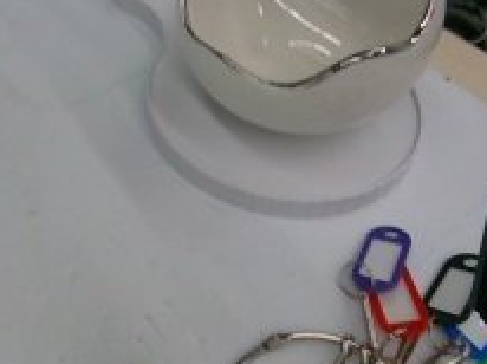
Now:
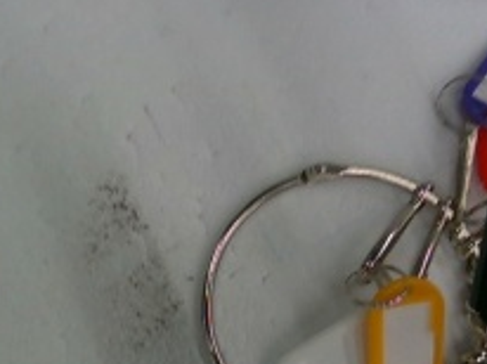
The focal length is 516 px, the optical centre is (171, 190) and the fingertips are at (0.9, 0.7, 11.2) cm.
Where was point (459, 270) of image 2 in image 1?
out of view
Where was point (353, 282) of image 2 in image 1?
out of view
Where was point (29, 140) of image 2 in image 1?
[69, 352]
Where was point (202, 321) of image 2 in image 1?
out of view
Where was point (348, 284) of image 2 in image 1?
out of view
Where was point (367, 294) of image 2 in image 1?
out of view
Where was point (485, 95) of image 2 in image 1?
[367, 272]
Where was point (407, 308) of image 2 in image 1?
out of view
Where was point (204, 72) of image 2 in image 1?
[183, 287]
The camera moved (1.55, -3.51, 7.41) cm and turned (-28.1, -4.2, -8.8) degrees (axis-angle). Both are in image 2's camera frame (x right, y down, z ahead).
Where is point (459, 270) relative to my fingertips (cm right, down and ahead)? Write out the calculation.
Match in image 1: out of view, so can't triangulate
Depth by eye ≈ 16.1 cm
Right of the camera = (x - centre x) × depth / focal length = (459 - 171) × 16.1 / 516 = 9.0 cm
Down from the camera = (y - centre y) × depth / focal length = (270 - 190) × 16.1 / 516 = 2.5 cm
From the fingertips = (right, down, depth) - fingertips = (9.0, 2.5, 16.1) - (0.9, 0.7, 11.2) = (8.1, 1.8, 4.9) cm
Between the fingers? no
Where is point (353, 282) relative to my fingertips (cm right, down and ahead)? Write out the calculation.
Match in image 1: out of view, so can't triangulate
Depth by eye ≈ 15.4 cm
Right of the camera = (x - centre x) × depth / focal length = (353 - 171) × 15.4 / 516 = 5.4 cm
Down from the camera = (y - centre y) × depth / focal length = (282 - 190) × 15.4 / 516 = 2.7 cm
From the fingertips = (right, down, depth) - fingertips = (5.4, 2.7, 15.4) - (0.9, 0.7, 11.2) = (4.5, 2.0, 4.2) cm
Between the fingers? no
